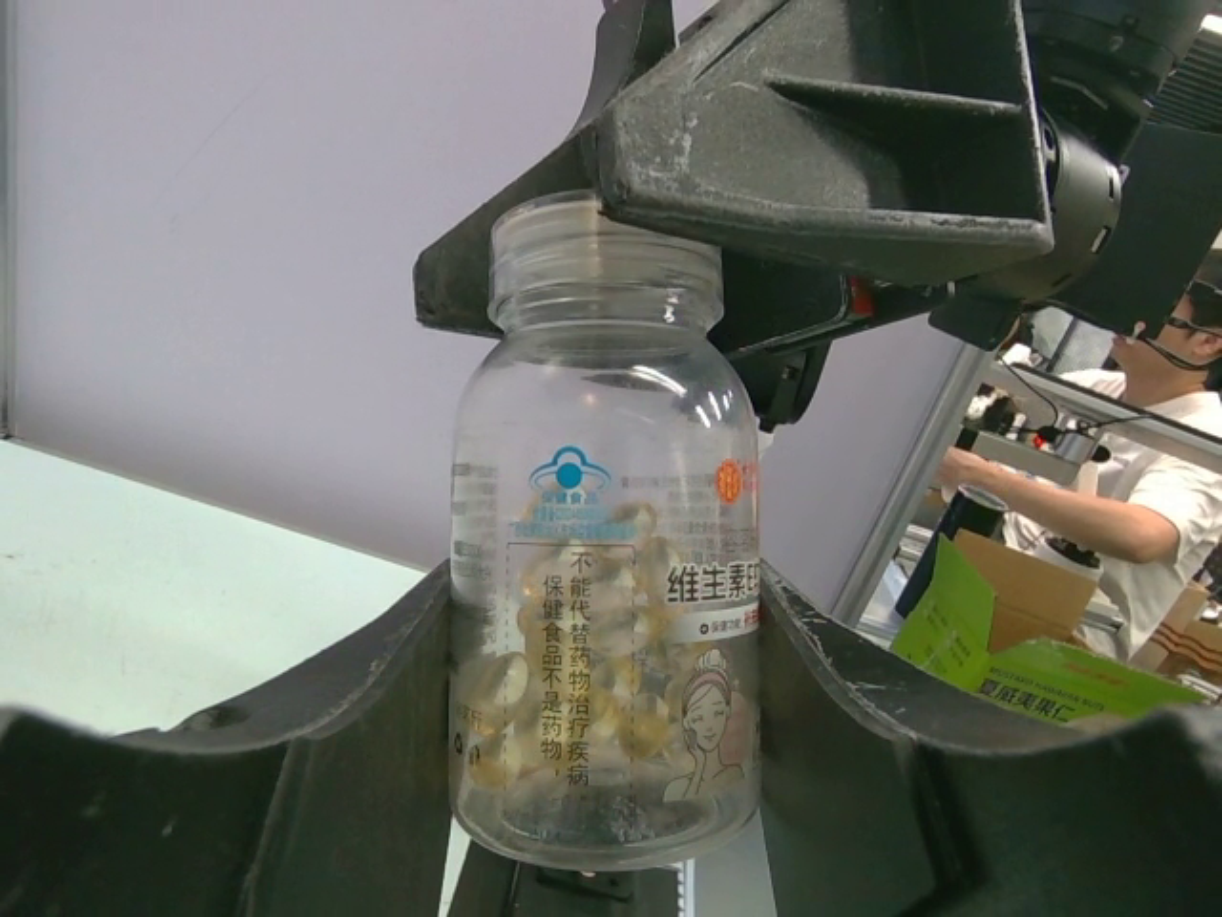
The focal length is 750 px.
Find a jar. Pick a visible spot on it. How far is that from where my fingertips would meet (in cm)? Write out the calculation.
Where the fingertips would meet: at (608, 553), depth ≈ 14.9 cm
Jar: at (604, 553), depth ≈ 10.6 cm
Ahead = object depth − fingertip depth = 10.6 − 14.9 = -4.3 cm
Right of the fingertips ≈ 0.0 cm
Down from the fingertips ≈ -0.5 cm
Total distance = √(ahead² + right² + down²) = √((-4.3)² + 0.0² + (-0.5)²) = 4.3 cm
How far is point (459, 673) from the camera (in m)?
0.114
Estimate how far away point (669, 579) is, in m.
0.108
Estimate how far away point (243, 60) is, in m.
0.728
